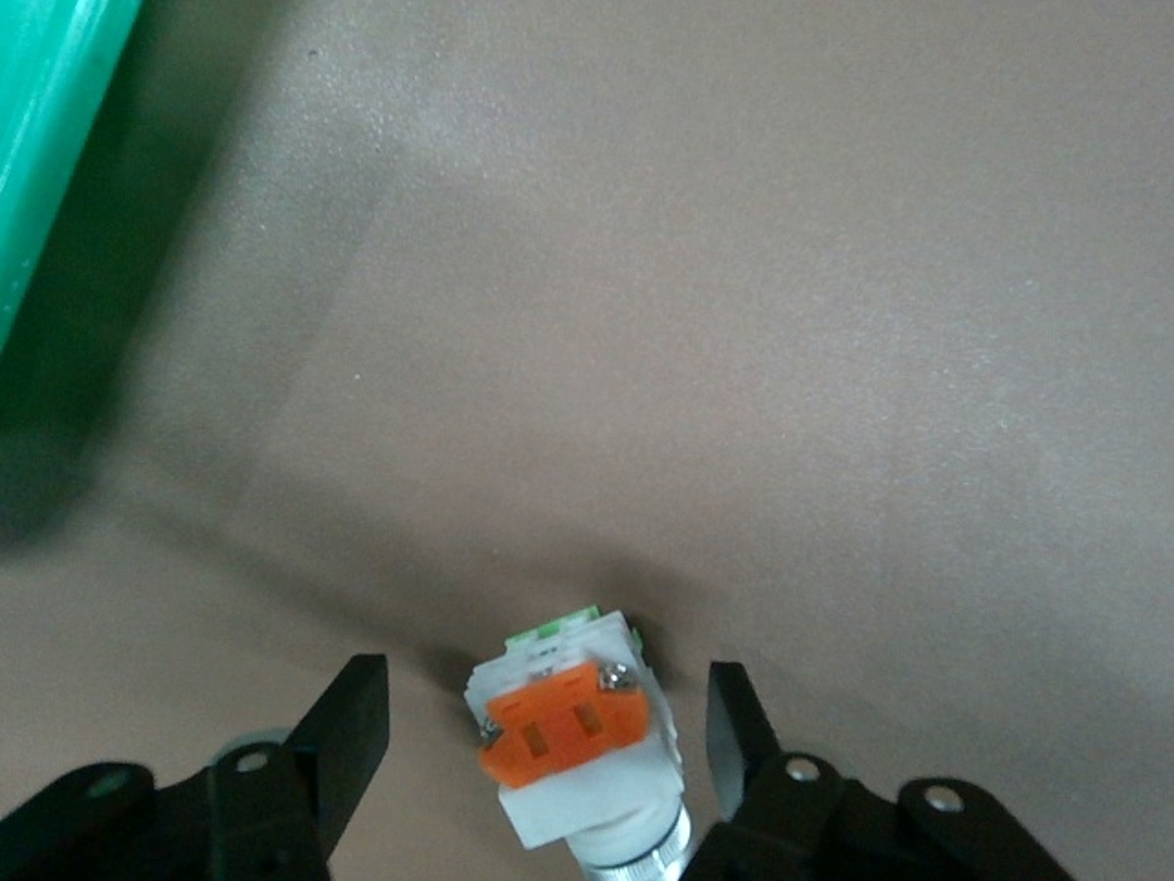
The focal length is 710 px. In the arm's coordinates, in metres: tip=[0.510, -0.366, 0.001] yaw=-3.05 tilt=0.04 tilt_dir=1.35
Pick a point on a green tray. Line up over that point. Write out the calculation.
Green tray: at (59, 44)
Where the gripper would land: (548, 717)
Error right in the picture ≈ -0.078 m
Error up in the picture ≈ 0.138 m
Picture right, in the arm's axes = (cos(yaw), sin(yaw)) = (cos(-3.05), sin(-3.05)) = (-0.996, -0.091)
Picture up, in the arm's axes = (-sin(yaw), cos(yaw)) = (0.091, -0.996)
Move = error right × picture right + error up × picture up = -0.078 × (-0.996, -0.091) + 0.138 × (0.091, -0.996) = (0.090, -0.130) m
New position = tip + move = (0.510, -0.366) + (0.090, -0.130) = (0.600, -0.496) m
Length of the move = √(0.090² + (-0.130)²) = 0.158 m
Lined up to begin with (within 0.02 m)? 0.158 ≥ 0.02, so no
